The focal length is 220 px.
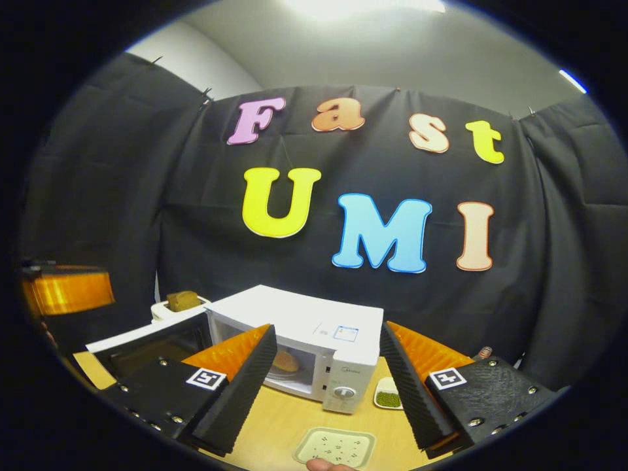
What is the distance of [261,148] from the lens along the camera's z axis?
2.724ft

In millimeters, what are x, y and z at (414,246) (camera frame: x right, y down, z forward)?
(354, 42, 680)

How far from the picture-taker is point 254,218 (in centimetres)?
81.4

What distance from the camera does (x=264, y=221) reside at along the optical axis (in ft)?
2.65

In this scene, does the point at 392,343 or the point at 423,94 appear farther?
the point at 423,94

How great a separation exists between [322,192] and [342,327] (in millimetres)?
547

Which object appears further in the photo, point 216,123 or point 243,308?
point 216,123

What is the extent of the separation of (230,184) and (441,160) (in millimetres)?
889

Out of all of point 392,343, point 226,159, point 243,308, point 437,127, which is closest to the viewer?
point 392,343

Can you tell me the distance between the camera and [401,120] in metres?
0.73

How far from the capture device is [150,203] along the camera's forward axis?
0.76m

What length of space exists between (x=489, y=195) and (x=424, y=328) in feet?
2.16

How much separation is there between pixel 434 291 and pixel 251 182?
865 millimetres

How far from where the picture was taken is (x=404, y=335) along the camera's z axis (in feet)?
0.39

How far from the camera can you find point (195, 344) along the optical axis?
39.5 centimetres

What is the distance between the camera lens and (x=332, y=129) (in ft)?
2.57

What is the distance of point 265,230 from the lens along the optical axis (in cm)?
80.4

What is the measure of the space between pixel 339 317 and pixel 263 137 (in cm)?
87.2

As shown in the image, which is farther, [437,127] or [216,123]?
[216,123]

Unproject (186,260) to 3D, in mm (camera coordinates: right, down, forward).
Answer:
(-590, 124, 836)

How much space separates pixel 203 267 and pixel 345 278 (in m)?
0.62

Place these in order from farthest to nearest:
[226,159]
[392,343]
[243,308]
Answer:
[226,159] → [243,308] → [392,343]

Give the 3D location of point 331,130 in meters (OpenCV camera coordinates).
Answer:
(0.068, -0.505, 0.785)
